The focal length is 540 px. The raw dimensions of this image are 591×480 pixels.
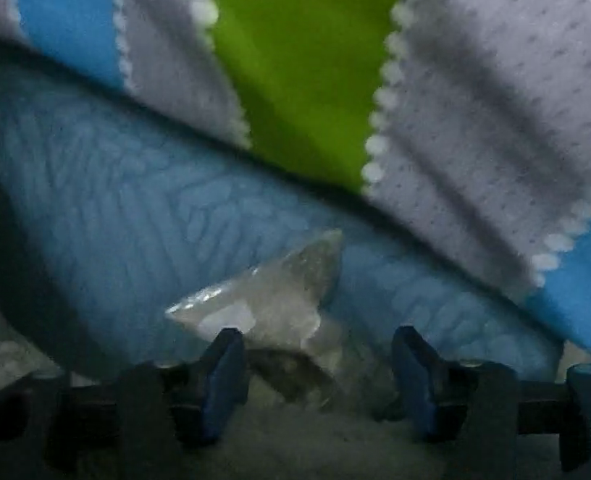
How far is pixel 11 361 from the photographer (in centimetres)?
19.2

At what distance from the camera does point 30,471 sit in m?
0.059

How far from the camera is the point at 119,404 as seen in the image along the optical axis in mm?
85

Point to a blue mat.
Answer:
(136, 200)

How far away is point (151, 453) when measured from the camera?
69 mm

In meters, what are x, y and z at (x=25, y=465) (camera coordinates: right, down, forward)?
(-0.036, 0.030, 0.060)

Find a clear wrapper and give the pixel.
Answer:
(279,302)

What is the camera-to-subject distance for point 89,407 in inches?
3.37

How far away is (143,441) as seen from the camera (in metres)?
0.072

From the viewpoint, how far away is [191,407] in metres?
0.091

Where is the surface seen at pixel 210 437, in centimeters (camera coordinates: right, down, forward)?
(-1.6, 3.6, 9.4)

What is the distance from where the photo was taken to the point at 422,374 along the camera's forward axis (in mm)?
103
